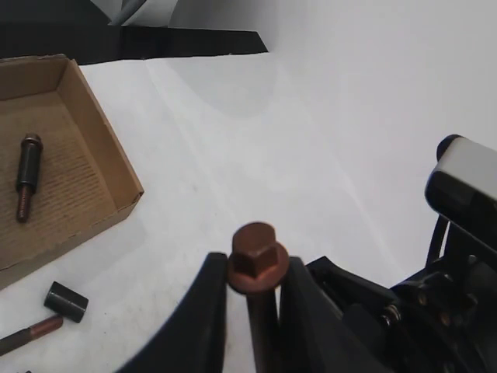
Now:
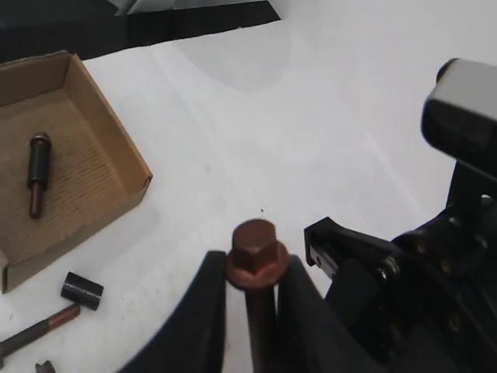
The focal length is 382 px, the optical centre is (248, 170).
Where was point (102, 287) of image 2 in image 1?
[87, 300]
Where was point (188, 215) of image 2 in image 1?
[173, 232]
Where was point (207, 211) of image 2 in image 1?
[192, 229]
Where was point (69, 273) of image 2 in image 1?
[54, 283]
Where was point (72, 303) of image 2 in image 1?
[55, 314]
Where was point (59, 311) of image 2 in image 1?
[41, 321]
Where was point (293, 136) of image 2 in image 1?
[274, 162]
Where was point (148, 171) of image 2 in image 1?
[140, 186]
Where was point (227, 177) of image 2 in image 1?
[212, 197]
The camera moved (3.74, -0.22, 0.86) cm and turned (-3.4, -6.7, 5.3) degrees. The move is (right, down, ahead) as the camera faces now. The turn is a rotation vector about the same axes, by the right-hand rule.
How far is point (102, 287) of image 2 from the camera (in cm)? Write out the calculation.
In image 1: (87, 300)
Lens distortion: small
Corrected for the turn = (87, 300) rotated by (3.4, 6.7, -5.3) degrees = (150, 282)
Parallax in x = 150 − 102 = 48 px
Pixels from centre = 150 − 248 = -98 px
Depth = (focal length × move right − pixels from centre × move ahead) / parallax = (382 × 3.74 − (-98) × 0.86) / 48 = (1428.68 − (-84.28)) / 48 = 1512.96 / 48 = 31.5 cm
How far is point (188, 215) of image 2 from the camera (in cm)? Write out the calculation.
In image 1: (173, 232)
Lens distortion: small
Corrected for the turn = (173, 232) rotated by (3.4, 6.7, -5.3) degrees = (224, 213)
Parallax in x = 224 − 188 = 36 px
Pixels from centre = 224 − 248 = -24 px
Depth = (focal length × move right − pixels from centre × move ahead) / parallax = (382 × 3.74 − (-24) × 0.86) / 36 = (1428.68 − (-20.64)) / 36 = 1449.32 / 36 = 40.3 cm
